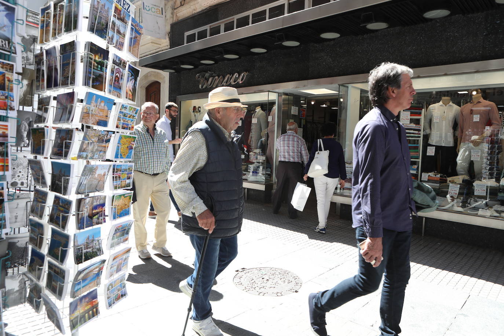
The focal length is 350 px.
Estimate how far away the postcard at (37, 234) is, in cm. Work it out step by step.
Edges: (38, 220), (37, 250)
Real size ≈ 19.1 cm
Size in the image = √((38 − 37)² + (250 − 220)²) = 30 px
Distance = focal length × real size / size in the image = 350 × 19.1 / 30 = 222.8 cm
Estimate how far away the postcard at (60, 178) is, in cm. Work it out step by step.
Edges: (63, 162), (63, 195)
Real size ≈ 19.9 cm
Size in the image = 195 − 162 = 33 px
Distance = focal length × real size / size in the image = 350 × 19.9 / 33 = 211.1 cm
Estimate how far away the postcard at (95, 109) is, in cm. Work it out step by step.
Edges: (98, 94), (89, 124)
Real size ≈ 19.9 cm
Size in the image = √((98 − 89)² + (124 − 94)²) = 31 px
Distance = focal length × real size / size in the image = 350 × 19.9 / 31 = 224.7 cm
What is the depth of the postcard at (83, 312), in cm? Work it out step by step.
Edges: (97, 289), (72, 331)
Real size ≈ 32.0 cm
Size in the image = √((97 − 72)² + (331 − 289)²) = 49 px
Distance = focal length × real size / size in the image = 350 × 32.0 / 49 = 228.6 cm
